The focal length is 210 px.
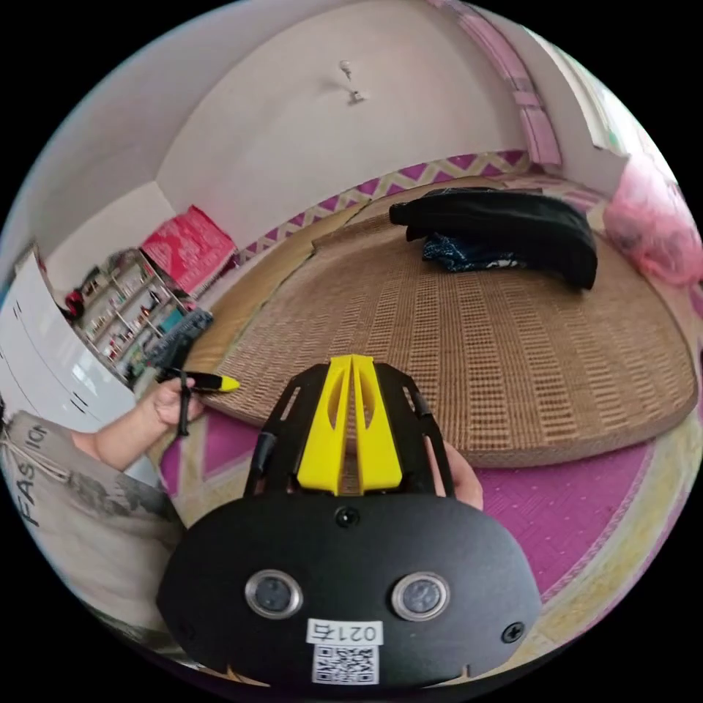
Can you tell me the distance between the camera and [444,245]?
0.340 metres

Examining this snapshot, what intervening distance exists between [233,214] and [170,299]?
49.93 inches

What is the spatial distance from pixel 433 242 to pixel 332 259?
1.230 feet

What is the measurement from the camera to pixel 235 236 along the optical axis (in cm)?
210.3

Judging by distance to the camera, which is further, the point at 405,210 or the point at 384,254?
the point at 384,254

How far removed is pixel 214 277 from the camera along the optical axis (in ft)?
6.816

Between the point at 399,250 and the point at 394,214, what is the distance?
12.6 cm

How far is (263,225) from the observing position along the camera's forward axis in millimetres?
1931

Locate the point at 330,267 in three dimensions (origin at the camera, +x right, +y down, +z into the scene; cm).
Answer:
(-7.2, -27.8, 59.4)

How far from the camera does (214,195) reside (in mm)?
1670

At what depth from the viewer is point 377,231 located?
2.271 feet

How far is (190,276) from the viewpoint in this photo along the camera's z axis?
185.6cm

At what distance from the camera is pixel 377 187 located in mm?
1403

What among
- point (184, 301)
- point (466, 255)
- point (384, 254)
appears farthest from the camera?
point (184, 301)

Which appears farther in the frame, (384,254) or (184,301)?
(184,301)

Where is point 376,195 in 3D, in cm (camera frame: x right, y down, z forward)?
(18.2, -139.0, 145.8)

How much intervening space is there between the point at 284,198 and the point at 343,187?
2.078 feet

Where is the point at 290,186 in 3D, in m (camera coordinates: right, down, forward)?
(-0.610, -1.650, 1.539)

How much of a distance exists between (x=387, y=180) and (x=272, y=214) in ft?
4.037

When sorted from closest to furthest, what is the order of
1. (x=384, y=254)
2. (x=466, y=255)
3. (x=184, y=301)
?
(x=466, y=255) < (x=384, y=254) < (x=184, y=301)

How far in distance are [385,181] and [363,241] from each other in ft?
4.184

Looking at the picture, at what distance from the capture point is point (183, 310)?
202.3 centimetres

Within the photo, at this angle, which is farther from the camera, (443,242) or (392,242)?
(392,242)
